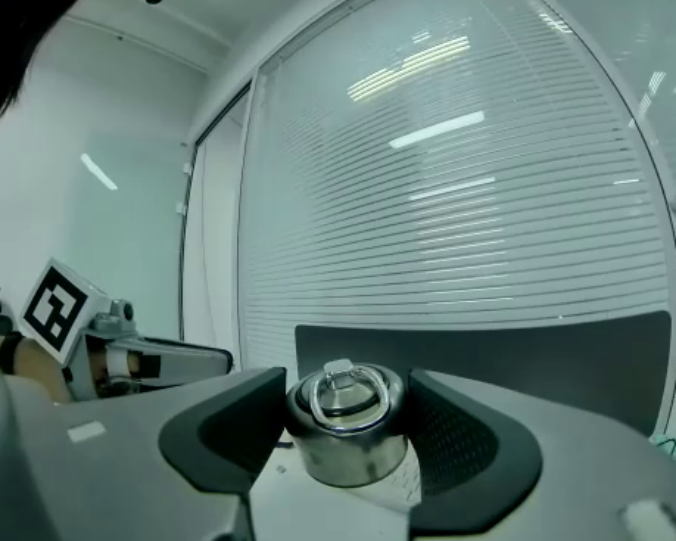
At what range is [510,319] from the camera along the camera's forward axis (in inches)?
12.85

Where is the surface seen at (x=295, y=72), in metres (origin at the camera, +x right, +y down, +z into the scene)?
(-0.195, -0.849, 0.763)

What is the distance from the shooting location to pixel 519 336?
285 millimetres

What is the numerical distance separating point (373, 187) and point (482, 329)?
0.385 metres

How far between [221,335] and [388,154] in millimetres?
1868

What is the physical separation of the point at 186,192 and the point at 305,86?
127.5 cm

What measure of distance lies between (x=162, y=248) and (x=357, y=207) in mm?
1491

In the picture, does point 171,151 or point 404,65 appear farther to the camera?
point 171,151

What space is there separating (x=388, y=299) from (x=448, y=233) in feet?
0.618

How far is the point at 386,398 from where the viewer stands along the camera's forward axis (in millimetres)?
77

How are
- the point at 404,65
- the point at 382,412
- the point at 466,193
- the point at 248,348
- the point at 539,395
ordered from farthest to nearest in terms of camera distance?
1. the point at 248,348
2. the point at 404,65
3. the point at 466,193
4. the point at 539,395
5. the point at 382,412

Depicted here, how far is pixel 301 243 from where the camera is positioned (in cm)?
64.6

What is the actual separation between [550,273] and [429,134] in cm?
37.6

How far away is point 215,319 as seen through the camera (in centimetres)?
170.4

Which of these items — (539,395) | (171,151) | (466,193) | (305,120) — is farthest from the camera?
(171,151)

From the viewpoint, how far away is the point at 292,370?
644mm

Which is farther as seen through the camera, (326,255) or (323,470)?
(326,255)

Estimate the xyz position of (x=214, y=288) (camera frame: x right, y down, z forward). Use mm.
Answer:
(-1010, 147, 1700)

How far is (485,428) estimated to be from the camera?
1.70 inches

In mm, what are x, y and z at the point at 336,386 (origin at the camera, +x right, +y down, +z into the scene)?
(-1, 47, 84)

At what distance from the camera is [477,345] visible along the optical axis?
1.061 feet

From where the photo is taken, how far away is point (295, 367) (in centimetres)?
63.6
